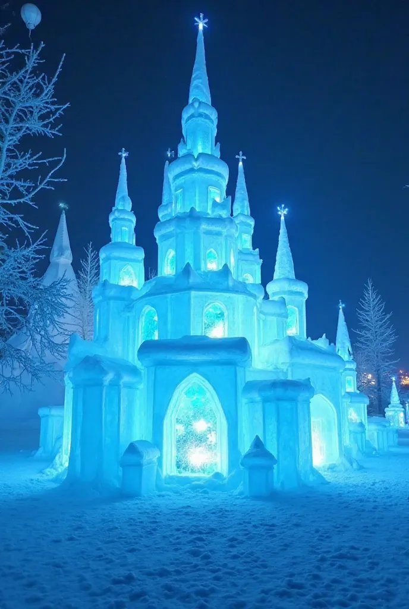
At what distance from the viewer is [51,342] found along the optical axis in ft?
33.4

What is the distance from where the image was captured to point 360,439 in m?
23.9

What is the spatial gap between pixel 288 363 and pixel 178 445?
17.6ft

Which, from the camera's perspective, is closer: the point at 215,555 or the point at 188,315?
the point at 215,555

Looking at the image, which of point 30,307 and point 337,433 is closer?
point 30,307

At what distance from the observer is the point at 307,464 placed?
1465cm

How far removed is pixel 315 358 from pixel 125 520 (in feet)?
34.8

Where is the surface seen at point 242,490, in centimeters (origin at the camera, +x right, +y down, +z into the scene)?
(103, 507, 1291)

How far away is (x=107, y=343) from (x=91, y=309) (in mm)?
16707

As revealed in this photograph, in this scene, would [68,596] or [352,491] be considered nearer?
[68,596]

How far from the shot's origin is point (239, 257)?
25266 mm

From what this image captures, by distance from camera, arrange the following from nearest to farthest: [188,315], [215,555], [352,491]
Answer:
[215,555]
[352,491]
[188,315]

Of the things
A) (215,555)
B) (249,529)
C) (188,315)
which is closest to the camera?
(215,555)

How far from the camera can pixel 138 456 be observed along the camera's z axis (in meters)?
12.7

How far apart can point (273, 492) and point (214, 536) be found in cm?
474

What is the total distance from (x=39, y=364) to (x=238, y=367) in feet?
20.5

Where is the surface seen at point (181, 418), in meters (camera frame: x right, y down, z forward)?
(-0.75, 3.62, 15.05)

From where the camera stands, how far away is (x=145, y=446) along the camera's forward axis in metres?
13.3

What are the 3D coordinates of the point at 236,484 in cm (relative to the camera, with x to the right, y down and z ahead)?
(92, 513, 1346)

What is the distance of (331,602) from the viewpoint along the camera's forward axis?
215 inches

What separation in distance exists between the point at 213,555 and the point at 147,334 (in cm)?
1177

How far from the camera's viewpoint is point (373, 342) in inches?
1577

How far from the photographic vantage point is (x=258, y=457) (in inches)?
499
